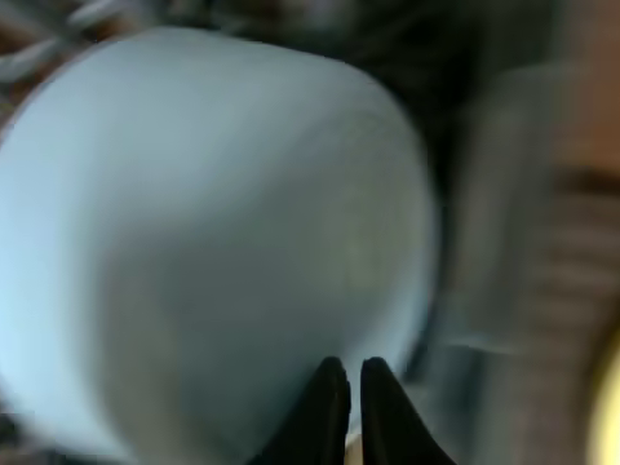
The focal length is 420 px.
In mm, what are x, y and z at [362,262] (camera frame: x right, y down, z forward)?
(15, 9, 118)

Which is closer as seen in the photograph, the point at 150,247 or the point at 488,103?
the point at 150,247

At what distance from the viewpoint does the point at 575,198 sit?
177 mm

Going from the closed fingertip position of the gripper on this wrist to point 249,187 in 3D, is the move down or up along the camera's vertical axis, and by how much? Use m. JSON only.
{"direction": "up", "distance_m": 0.044}

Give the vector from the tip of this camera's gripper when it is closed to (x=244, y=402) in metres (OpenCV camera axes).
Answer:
(-0.023, 0.007, 0.007)

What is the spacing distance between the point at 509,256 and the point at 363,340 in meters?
0.100

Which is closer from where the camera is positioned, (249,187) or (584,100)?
(249,187)

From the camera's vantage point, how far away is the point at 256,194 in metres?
0.101

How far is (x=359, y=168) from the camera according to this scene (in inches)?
4.43

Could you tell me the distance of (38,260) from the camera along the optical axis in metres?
0.099

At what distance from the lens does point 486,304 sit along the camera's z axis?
0.603 feet

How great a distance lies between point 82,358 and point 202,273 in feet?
0.104

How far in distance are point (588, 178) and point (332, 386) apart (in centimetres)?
16.5

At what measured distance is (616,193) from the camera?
6.93 inches

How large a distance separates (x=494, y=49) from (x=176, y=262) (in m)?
0.161

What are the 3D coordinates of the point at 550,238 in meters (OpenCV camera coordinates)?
(0.109, 0.003, 0.180)

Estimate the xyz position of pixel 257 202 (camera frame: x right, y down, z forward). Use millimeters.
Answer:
(-12, -7, 101)

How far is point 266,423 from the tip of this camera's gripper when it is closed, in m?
0.023

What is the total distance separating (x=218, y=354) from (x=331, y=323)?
3.0 cm

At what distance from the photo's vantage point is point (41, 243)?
99mm

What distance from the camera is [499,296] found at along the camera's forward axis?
0.183 metres

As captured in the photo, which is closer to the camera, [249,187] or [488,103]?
[249,187]

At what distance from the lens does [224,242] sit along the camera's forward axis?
3.94 inches

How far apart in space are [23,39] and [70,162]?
120 millimetres

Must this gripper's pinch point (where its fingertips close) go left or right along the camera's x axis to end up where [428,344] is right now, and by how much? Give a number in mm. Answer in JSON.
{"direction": "right", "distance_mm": 46}
